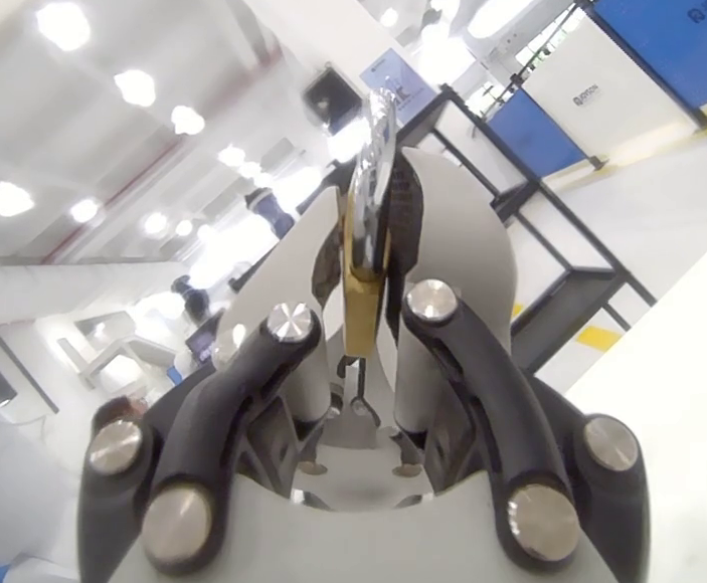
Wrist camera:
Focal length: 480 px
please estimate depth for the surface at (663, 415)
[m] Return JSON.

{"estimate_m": 0.47}

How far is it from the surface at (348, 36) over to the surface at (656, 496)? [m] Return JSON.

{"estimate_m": 2.62}

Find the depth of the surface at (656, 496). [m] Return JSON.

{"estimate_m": 0.41}

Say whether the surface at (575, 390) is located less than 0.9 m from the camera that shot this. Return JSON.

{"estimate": true}

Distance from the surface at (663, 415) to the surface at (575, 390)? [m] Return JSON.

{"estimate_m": 0.18}

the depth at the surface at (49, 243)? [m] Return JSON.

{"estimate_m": 4.90}

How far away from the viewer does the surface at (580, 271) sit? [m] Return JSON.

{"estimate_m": 1.50}

